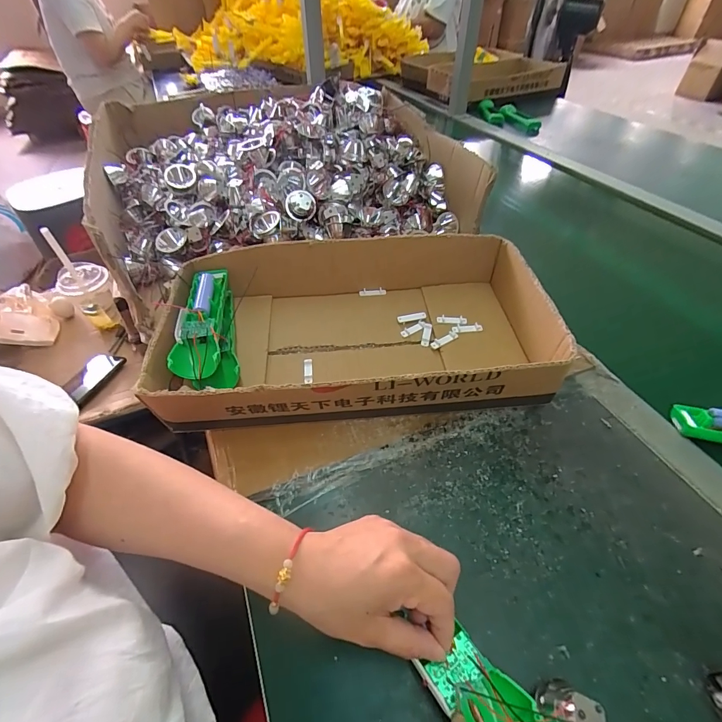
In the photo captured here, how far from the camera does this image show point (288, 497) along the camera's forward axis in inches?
13.87

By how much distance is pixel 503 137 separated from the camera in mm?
850

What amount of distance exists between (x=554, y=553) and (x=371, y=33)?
118.4 centimetres

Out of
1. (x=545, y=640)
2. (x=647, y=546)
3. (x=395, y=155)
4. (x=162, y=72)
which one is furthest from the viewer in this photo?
(x=162, y=72)

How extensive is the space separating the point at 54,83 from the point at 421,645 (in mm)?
1889

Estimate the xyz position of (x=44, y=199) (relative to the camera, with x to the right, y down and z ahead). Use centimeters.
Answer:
(-92.7, -47.2, 108.8)

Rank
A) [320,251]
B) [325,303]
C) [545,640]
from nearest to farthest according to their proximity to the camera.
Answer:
[545,640] → [320,251] → [325,303]

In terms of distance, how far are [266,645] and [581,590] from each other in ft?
0.781

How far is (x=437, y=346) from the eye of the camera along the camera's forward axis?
1.442 feet

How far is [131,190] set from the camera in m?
0.520

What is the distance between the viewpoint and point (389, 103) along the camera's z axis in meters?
0.595

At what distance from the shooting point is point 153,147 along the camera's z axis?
599mm

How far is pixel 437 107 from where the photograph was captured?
38.08 inches

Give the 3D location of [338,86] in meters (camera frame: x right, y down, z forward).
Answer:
(-0.035, -0.412, 0.578)

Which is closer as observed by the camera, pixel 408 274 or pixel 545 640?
pixel 545 640

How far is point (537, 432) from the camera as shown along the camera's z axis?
1.246ft

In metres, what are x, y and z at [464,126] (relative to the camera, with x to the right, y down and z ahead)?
(0.241, -0.548, 0.904)

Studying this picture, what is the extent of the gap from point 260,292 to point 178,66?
92.8 centimetres

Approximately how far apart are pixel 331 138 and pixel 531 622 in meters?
0.601

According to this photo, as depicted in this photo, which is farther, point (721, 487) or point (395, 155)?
point (395, 155)

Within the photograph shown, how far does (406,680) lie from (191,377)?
31.4cm

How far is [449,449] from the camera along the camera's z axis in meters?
0.377

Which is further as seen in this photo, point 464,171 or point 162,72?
point 162,72
